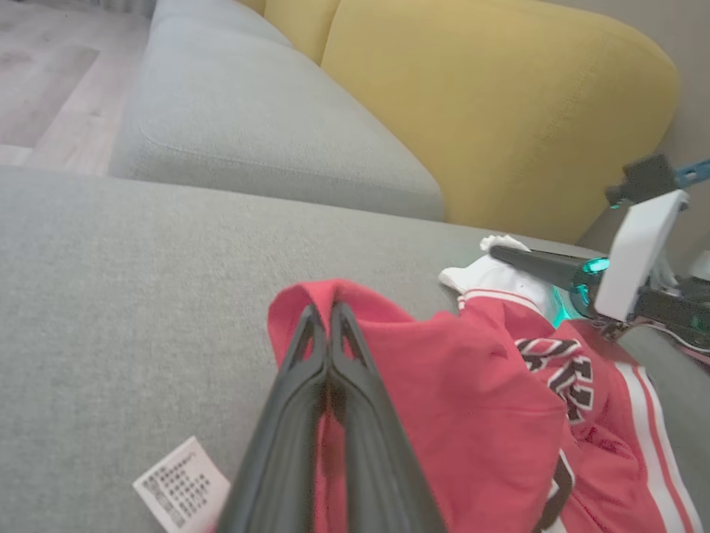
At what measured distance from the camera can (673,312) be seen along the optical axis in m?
0.236

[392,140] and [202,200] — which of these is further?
[392,140]

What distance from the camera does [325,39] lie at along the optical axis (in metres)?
1.416

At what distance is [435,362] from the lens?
4.75 inches

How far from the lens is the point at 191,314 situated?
20.1cm

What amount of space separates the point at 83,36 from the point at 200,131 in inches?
84.50

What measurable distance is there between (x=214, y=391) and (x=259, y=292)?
79 millimetres

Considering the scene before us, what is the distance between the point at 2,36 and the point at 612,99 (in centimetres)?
233.2

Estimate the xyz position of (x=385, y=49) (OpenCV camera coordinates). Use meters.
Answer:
(0.083, -0.601, 1.023)

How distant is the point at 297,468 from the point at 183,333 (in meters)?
0.155

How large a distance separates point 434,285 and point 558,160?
0.467 metres

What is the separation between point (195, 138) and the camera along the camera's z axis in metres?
0.486

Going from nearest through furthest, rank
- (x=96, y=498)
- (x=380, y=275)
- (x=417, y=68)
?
(x=96, y=498) → (x=380, y=275) → (x=417, y=68)

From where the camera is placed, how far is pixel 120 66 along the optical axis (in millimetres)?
1653

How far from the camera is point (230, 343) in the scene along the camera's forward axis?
195mm

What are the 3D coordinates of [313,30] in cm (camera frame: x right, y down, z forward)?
(-17.0, -97.3, 150.2)

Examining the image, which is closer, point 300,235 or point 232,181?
point 300,235

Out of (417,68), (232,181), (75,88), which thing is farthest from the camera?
(75,88)

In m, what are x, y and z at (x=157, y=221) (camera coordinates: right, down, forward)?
(-0.150, -0.035, 0.265)

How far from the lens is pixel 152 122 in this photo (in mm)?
487

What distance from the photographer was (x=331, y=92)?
92.2 centimetres

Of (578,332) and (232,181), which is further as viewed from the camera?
(232,181)

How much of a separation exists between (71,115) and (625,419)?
5.050ft
